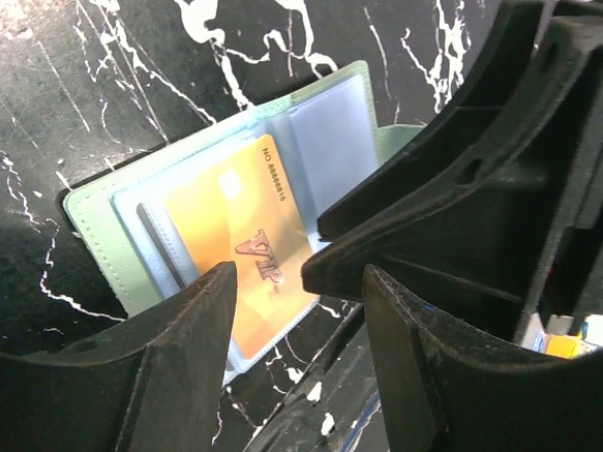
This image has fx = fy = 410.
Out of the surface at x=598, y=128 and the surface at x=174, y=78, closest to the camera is the surface at x=598, y=128.
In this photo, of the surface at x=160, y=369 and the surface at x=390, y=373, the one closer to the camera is the surface at x=160, y=369.
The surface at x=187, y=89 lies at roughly 15 cm from the camera.
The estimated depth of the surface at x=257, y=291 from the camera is 18 cm.
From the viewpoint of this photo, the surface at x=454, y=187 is 12 cm away.
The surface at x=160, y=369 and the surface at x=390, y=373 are 6 cm apart.
